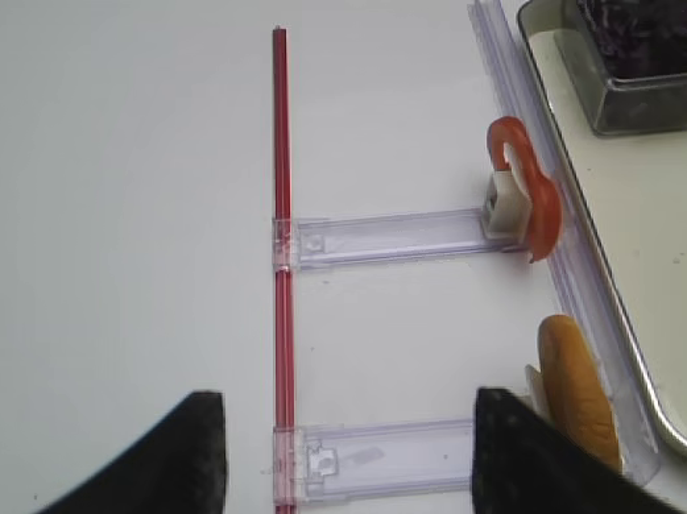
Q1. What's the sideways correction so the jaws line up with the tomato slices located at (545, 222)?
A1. 10.9 centimetres right

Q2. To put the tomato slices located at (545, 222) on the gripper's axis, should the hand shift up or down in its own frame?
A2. down

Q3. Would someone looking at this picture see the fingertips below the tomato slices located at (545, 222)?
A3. yes

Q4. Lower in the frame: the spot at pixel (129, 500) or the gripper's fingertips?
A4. the spot at pixel (129, 500)

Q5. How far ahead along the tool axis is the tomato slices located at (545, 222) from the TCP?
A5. approximately 23.3 centimetres

